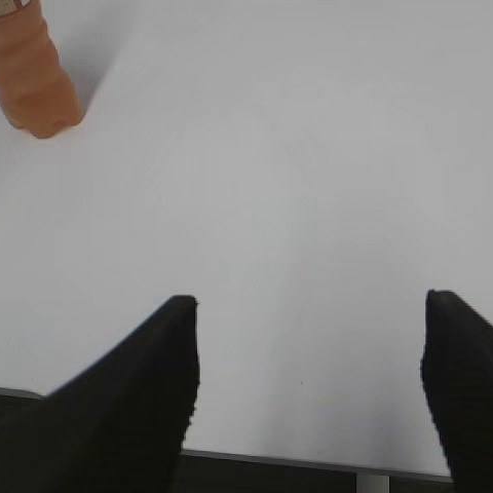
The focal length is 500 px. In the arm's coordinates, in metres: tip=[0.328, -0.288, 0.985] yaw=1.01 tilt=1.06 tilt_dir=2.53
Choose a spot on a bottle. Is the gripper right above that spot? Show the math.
Bottle: pixel (35, 91)
Spot straight below the gripper: (271, 489)
Error right in the picture: about -0.203 m
Error up in the picture: about 0.284 m
Picture right, in the arm's axes = (cos(yaw), sin(yaw)) = (cos(1.01), sin(1.01)) = (0.532, 0.847)
Picture up, in the arm's axes = (-sin(yaw), cos(yaw)) = (-0.847, 0.532)
Move = error right * picture right + error up * picture up = -0.203 * (0.532, 0.847) + 0.284 * (-0.847, 0.532) = (-0.349, -0.021) m
Goal = tip + move = (0.328, -0.288) + (-0.349, -0.021) = (-0.021, -0.309) m
Distance to move = sqrt((-0.349)^2 + (-0.021)^2) = 0.350 m
Lined up (within 0.02 m)? 0.350 >= 0.02, so no
